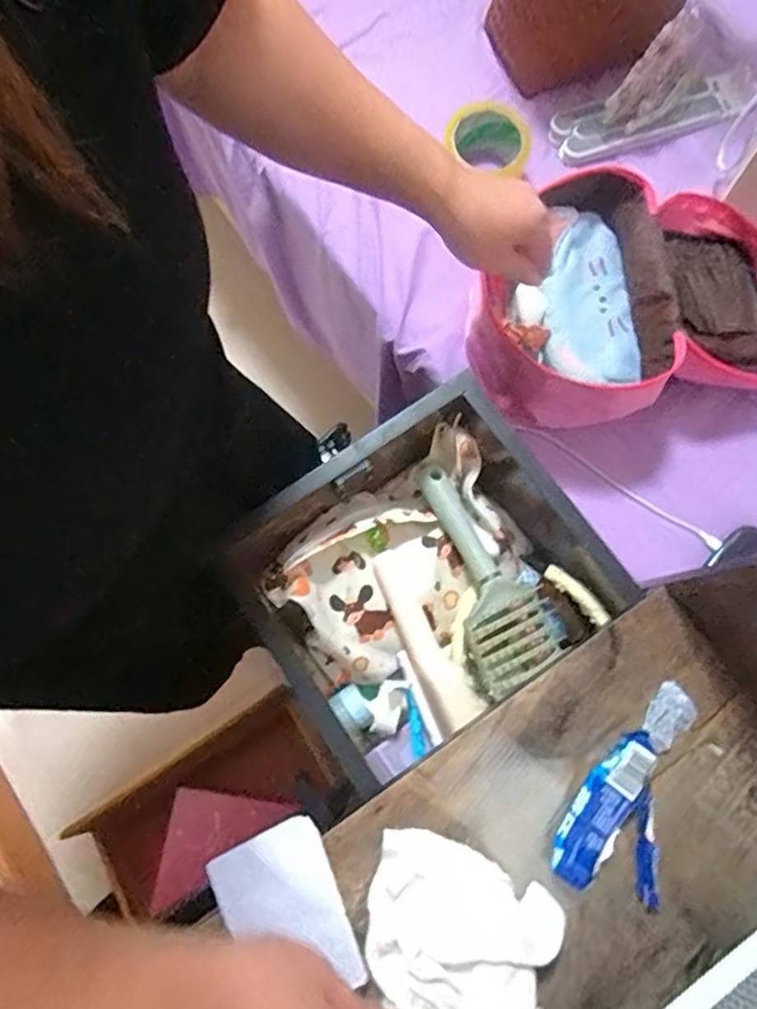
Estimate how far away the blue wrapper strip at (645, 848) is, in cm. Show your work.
Edges: (646, 786), (648, 912)
Physical size ≈ 7.9 cm
Size in the image = √((648 − 646)² + (912 − 786)²) = 126 px
Focal length ≈ 620 px
Depth = focal length × physical size ÷ size in the image = 620 × 7.9 ÷ 126 = 38.9 cm
